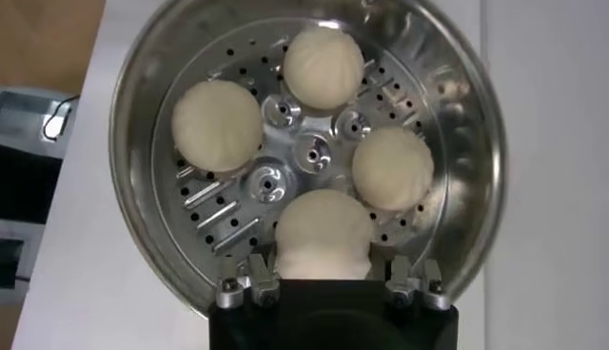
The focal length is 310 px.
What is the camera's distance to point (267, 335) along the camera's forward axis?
4.90 inches

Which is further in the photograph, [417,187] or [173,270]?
[417,187]

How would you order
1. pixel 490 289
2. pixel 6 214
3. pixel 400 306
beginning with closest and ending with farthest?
pixel 400 306, pixel 490 289, pixel 6 214

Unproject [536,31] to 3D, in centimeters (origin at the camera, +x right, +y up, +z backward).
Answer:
(41.8, 26.4, -56.5)

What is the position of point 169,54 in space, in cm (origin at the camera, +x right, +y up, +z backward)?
(-11.0, 9.7, -24.6)

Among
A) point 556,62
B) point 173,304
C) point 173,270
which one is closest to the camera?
point 173,270

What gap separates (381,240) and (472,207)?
3.23 inches

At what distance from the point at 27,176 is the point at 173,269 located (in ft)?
2.534

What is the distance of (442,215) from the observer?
10.86 inches

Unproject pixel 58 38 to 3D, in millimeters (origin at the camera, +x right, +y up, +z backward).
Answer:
(-831, 459, -1029)

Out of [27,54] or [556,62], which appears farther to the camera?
[27,54]

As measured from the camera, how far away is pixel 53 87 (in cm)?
98.5

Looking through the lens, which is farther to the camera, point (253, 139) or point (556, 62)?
point (556, 62)

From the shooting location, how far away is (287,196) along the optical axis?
27.8 cm

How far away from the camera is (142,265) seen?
1.249 feet

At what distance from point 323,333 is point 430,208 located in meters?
0.192

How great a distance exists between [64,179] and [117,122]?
25.6cm

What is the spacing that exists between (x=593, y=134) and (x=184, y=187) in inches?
26.92

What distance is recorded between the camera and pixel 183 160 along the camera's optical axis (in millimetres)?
266

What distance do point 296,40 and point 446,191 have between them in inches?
7.48

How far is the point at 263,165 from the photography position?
0.278 m

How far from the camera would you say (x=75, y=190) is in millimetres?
384

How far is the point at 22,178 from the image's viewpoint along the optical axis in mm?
718
